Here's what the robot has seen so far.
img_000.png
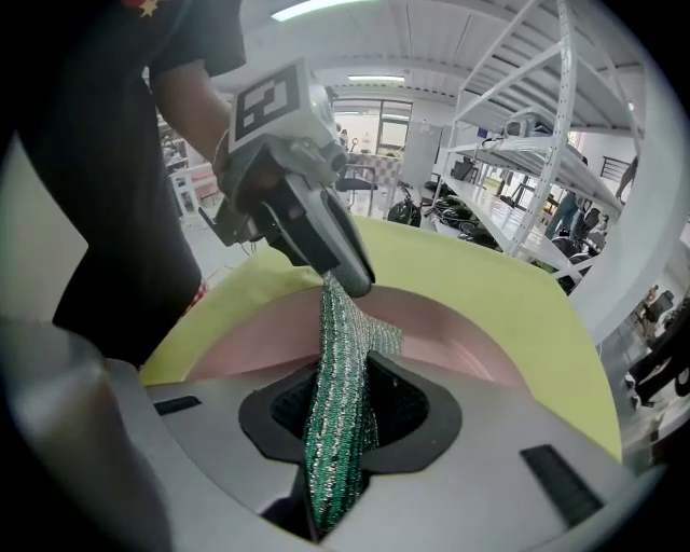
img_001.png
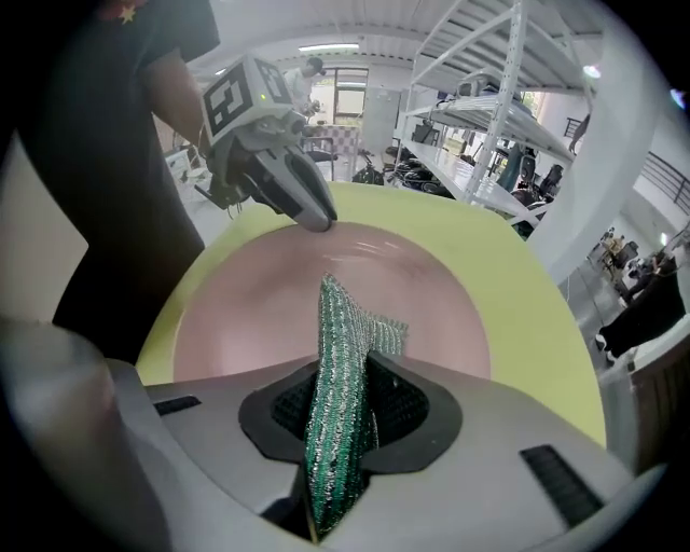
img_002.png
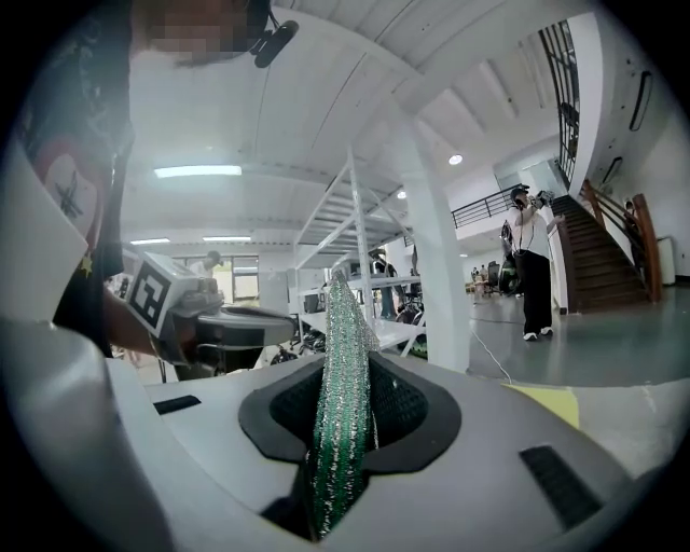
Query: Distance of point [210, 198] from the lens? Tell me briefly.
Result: Somewhere near 239.8 cm.
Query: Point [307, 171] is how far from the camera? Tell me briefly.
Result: About 228.6 cm from the camera.
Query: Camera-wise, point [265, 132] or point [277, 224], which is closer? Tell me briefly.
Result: That would be point [265, 132].
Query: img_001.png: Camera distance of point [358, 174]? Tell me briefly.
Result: I'd estimate 147.5 cm.
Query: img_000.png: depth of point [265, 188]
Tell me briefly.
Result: About 9.9 cm from the camera.
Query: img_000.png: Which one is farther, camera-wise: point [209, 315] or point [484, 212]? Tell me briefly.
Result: The farther one is point [484, 212].
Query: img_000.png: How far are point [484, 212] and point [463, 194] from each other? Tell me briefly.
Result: Roughly 46.0 cm in a straight line.
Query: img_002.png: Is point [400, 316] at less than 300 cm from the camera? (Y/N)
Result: Y
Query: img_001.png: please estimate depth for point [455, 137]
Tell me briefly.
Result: It's about 354.0 cm away.
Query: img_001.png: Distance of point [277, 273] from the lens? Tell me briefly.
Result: About 17.0 cm from the camera.
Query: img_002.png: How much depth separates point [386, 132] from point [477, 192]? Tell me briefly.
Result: 336.1 cm farther.
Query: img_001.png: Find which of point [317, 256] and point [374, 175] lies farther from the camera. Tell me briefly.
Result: It would be point [374, 175].
